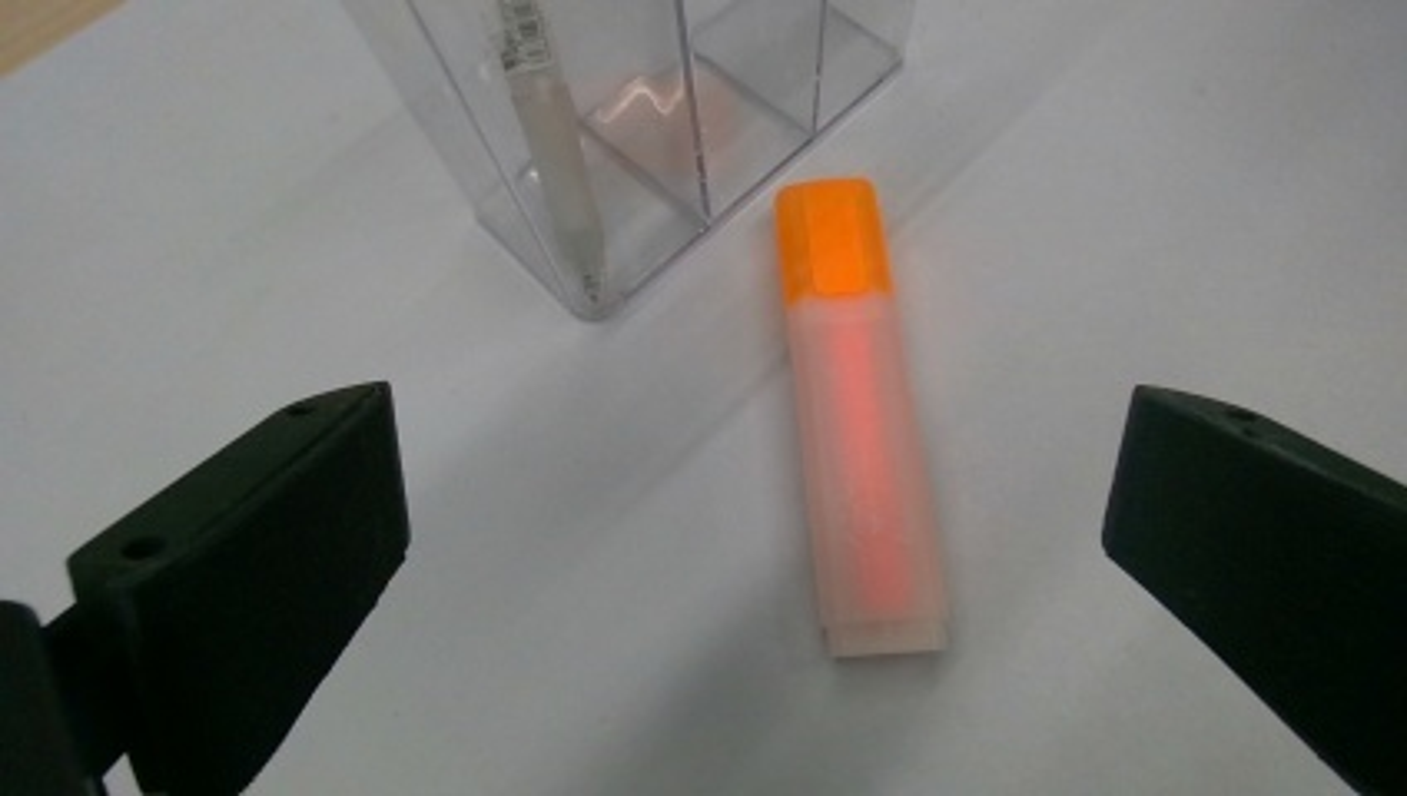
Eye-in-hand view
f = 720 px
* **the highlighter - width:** 26 mm
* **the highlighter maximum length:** 113 mm
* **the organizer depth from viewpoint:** 152 mm
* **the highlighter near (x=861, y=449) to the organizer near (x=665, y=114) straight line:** 83 mm
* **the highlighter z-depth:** 157 mm
